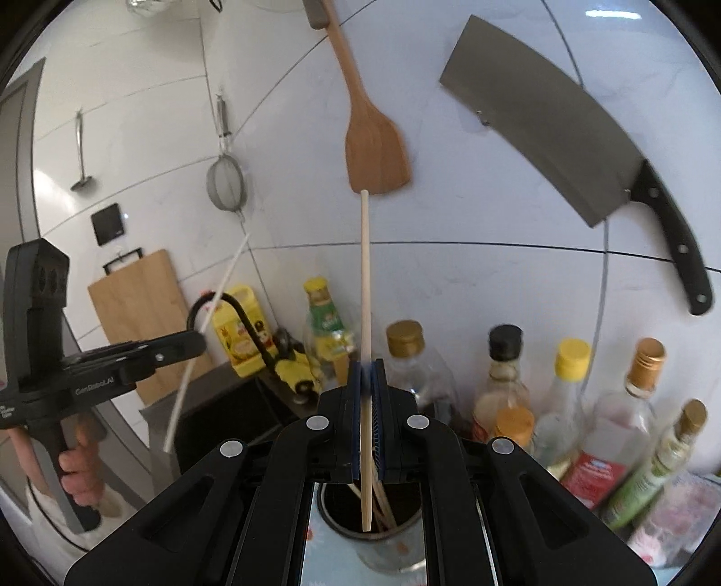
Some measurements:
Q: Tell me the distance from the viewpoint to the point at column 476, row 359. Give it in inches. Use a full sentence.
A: In camera coordinates, the point at column 476, row 359 has a depth of 12.2 inches.
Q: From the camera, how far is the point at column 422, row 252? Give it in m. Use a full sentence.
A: The distance between the lens and the point at column 422, row 252 is 0.306 meters.
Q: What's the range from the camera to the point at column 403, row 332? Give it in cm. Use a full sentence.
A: The point at column 403, row 332 lies at roughly 24.9 centimeters from the camera.
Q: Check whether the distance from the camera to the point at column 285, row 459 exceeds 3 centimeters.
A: Yes
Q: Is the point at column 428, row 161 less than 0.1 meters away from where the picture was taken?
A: No
